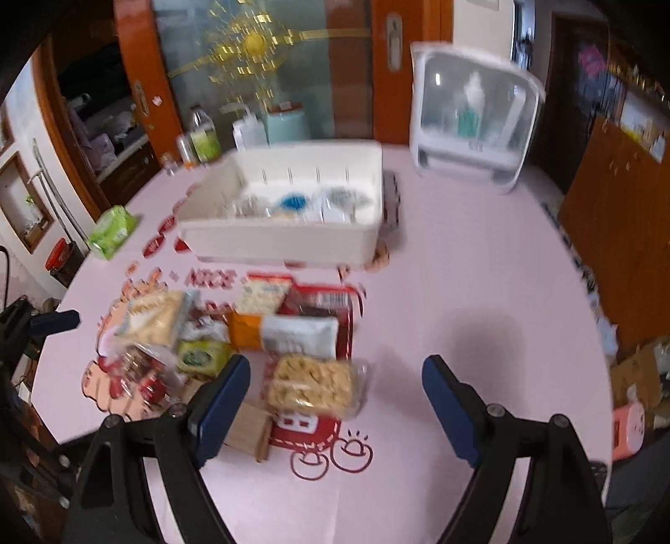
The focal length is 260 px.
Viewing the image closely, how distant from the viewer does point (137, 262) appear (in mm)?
406

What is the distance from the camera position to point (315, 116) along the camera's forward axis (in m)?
0.60

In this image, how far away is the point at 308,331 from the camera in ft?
0.87

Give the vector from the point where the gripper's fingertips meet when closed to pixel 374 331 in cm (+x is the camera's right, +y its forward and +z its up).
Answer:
(4.5, 17.1, -1.5)

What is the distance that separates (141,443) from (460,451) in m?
0.11

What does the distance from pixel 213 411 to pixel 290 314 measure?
0.787 feet

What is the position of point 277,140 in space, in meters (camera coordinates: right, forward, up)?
(-0.142, 0.541, 0.361)

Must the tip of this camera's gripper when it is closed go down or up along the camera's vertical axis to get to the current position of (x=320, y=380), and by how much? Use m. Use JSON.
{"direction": "down", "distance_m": 0.055}

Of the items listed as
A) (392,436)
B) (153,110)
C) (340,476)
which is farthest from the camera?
(153,110)

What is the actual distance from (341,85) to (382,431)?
733 millimetres

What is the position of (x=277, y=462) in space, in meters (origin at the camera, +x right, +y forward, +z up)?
(-0.060, 0.215, -0.180)

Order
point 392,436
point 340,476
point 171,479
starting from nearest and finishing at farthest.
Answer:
point 171,479, point 340,476, point 392,436

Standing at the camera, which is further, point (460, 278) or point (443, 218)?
point (443, 218)

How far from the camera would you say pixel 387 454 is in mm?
216

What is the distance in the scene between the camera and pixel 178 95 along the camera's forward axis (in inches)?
19.88

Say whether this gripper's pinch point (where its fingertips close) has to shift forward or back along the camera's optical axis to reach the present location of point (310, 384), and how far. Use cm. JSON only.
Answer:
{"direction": "forward", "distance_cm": 11.0}

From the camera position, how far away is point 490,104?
34.0 cm

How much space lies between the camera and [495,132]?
0.37 metres

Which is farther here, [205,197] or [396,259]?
[205,197]

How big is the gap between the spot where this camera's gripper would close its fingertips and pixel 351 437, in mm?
154

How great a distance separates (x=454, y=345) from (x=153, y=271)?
50.2 cm

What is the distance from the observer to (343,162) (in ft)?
1.49

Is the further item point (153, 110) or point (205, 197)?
point (153, 110)

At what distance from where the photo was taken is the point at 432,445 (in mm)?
216

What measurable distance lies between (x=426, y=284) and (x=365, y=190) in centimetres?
24.0

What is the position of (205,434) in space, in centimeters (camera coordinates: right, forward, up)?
(-4.2, 6.5, -4.7)

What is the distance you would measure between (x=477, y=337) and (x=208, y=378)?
33.4 centimetres
